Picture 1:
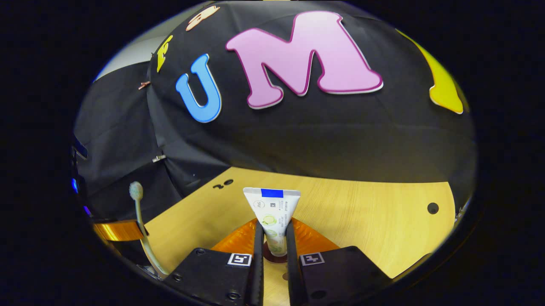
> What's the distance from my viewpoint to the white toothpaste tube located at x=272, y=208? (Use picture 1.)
114 mm
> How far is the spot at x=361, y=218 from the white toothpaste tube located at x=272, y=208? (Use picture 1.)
302 mm
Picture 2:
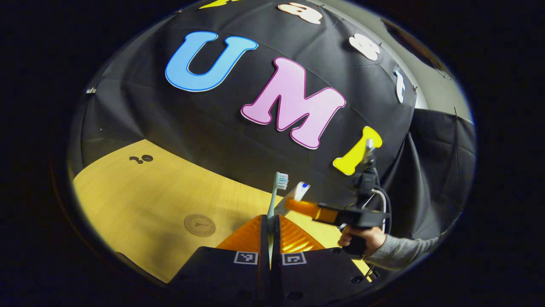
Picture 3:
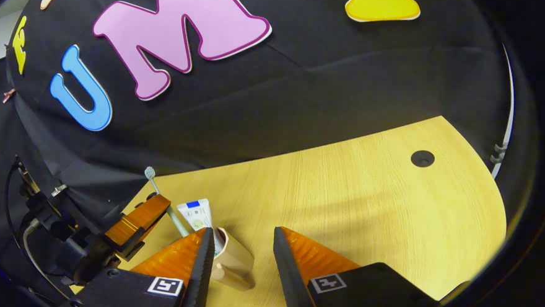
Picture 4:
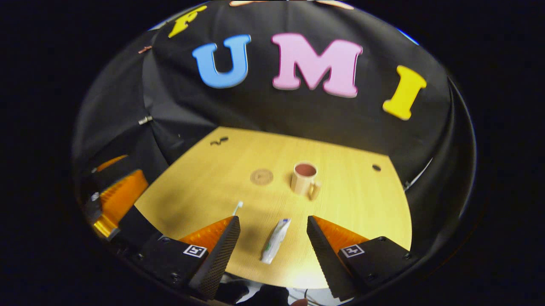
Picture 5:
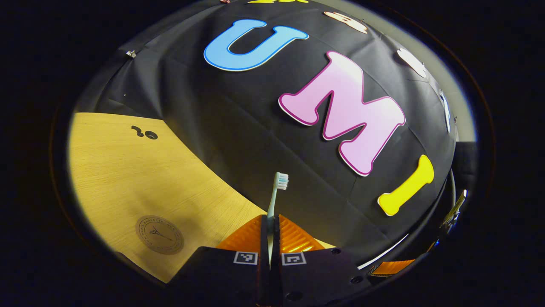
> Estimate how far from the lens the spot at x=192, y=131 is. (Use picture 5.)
414 mm
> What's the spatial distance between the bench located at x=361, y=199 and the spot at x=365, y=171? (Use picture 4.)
189 mm
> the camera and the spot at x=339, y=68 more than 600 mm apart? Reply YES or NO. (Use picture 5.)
NO
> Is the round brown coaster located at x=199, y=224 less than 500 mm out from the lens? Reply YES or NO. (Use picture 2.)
YES
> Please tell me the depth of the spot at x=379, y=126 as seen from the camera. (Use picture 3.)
450 mm
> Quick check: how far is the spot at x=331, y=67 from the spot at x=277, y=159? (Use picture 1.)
416 mm
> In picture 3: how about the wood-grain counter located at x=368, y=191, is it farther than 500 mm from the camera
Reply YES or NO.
NO
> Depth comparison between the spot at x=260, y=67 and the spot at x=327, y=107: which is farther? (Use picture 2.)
the spot at x=327, y=107
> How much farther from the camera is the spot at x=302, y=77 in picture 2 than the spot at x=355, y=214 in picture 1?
141 mm
